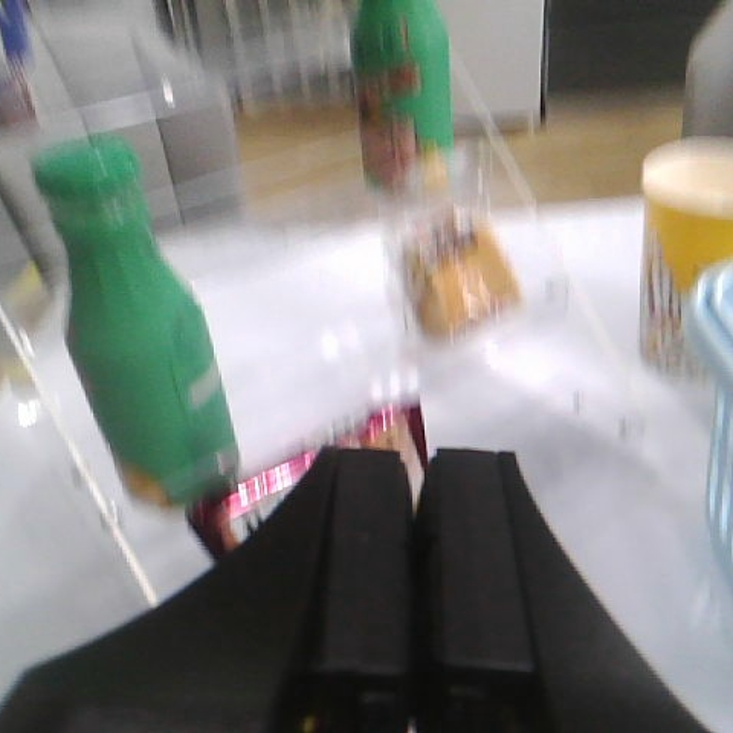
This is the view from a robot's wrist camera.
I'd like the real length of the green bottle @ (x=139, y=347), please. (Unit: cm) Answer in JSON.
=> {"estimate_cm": 18.7}
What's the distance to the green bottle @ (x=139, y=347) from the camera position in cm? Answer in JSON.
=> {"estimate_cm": 34.7}
